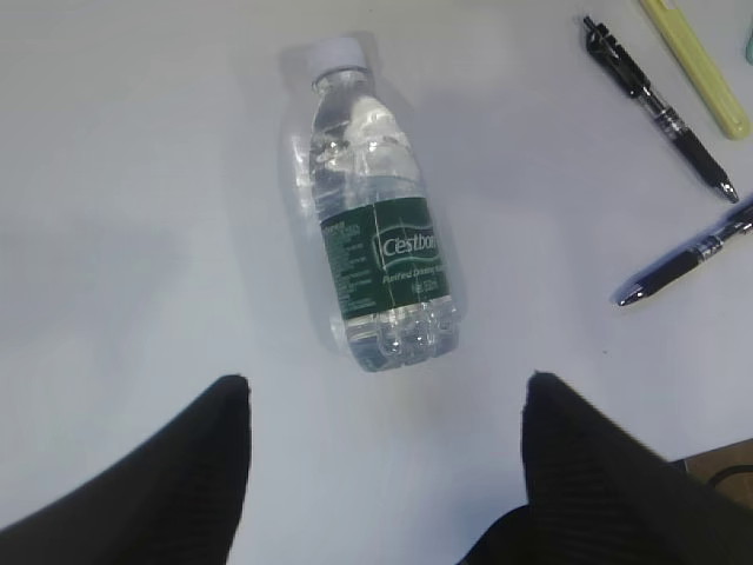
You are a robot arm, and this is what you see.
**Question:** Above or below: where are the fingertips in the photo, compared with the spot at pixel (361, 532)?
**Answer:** above

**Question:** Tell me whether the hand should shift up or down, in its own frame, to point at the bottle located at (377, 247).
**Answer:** down

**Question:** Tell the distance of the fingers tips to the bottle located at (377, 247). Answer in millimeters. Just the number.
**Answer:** 169

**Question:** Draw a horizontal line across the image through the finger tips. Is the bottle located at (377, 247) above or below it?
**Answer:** above

